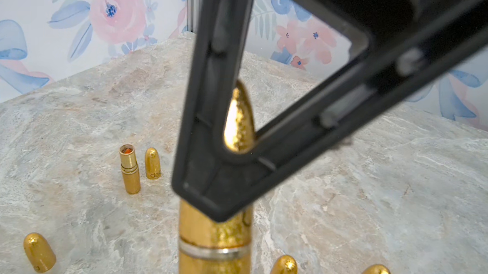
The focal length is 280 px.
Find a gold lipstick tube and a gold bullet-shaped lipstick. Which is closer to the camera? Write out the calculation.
Gold lipstick tube: pixel (130, 168), depth ≈ 31.7 cm
Gold bullet-shaped lipstick: pixel (213, 244), depth ≈ 6.5 cm
Compare the depths: 6.5 < 31.7
Answer: gold bullet-shaped lipstick
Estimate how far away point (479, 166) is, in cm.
41.0
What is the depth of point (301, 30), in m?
0.640
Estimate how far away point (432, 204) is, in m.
0.353
